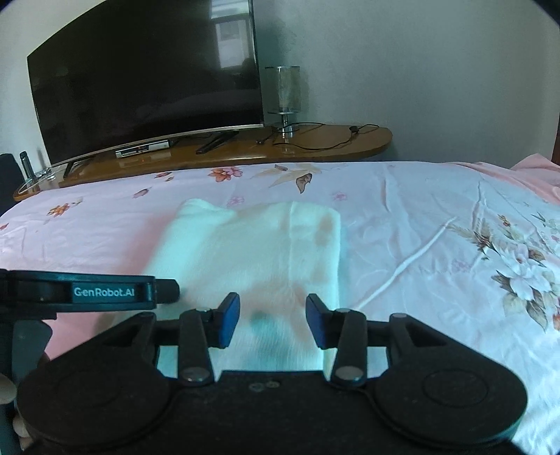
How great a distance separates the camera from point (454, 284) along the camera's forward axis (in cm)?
22.2

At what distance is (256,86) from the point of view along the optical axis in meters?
0.779

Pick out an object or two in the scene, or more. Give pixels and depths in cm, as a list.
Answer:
- garment [259,245]: 25.1 cm
- bed [420,210]: 33.3 cm

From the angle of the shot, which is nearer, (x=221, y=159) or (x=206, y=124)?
(x=221, y=159)

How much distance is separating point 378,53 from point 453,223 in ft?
3.100

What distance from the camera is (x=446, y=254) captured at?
25.9cm

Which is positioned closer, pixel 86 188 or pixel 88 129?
pixel 86 188

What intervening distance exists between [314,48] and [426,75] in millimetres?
513

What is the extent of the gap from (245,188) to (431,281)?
309 mm

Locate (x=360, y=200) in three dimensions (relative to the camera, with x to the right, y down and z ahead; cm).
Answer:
(12.5, -5.4, 36.5)

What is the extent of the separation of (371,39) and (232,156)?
78.7cm

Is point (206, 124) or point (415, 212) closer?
point (415, 212)

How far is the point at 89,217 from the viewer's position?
392mm

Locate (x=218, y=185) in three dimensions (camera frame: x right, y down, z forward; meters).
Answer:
(-0.097, -0.091, 0.436)

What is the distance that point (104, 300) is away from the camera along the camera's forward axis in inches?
4.86

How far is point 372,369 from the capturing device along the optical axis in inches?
6.00

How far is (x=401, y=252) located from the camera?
0.270 meters

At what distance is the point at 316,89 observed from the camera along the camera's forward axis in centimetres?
96.7
